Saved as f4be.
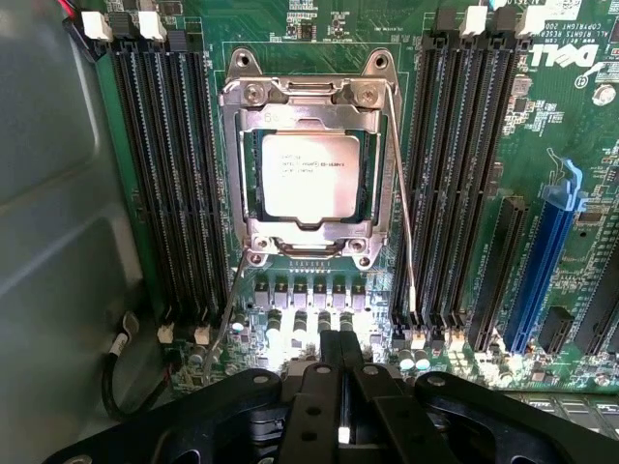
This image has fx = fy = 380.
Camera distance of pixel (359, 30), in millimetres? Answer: 149mm
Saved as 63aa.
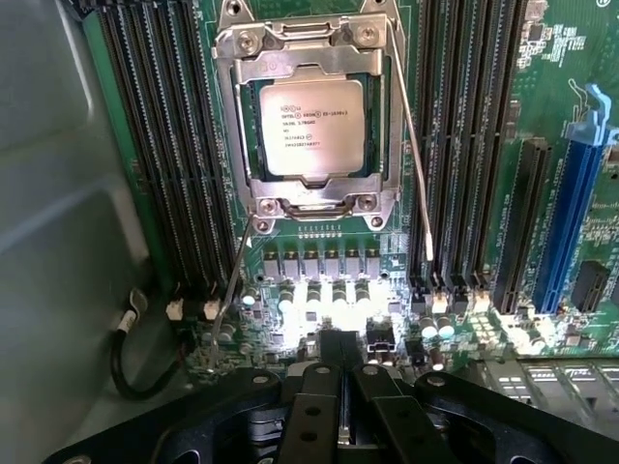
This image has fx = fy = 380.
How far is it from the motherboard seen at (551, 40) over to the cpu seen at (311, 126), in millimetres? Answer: 100mm
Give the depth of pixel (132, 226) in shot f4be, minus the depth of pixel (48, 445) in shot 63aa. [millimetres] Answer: 60mm
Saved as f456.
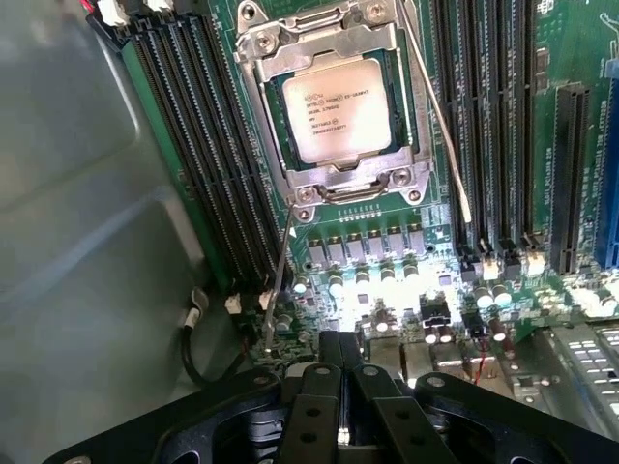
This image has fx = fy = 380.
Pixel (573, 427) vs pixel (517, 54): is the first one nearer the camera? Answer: yes
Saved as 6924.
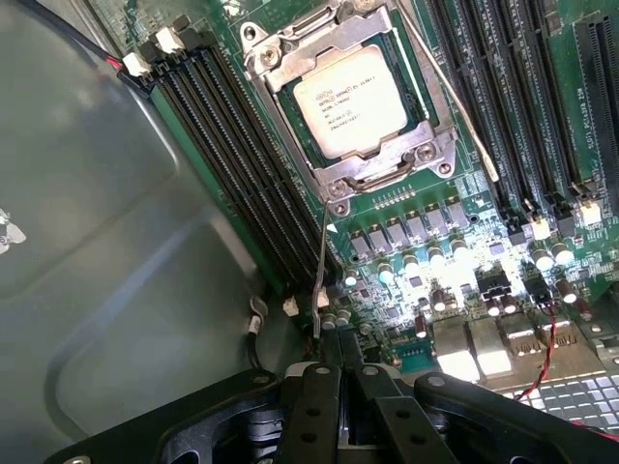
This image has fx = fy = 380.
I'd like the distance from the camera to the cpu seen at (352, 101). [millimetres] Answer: 171mm
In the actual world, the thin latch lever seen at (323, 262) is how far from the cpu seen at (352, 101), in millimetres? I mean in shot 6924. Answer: 87mm
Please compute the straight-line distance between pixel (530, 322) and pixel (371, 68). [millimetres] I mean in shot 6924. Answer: 161mm
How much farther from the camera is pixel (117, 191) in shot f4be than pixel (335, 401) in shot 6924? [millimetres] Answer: 95mm
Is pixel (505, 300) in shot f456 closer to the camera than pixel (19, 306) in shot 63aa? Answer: no
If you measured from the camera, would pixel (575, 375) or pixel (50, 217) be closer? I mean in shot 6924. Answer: pixel (50, 217)
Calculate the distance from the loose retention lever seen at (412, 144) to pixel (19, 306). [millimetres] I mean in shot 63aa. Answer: 158mm
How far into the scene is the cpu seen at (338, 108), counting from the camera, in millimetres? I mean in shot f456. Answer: 165mm
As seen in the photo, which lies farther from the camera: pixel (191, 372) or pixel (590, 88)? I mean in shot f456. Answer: pixel (191, 372)
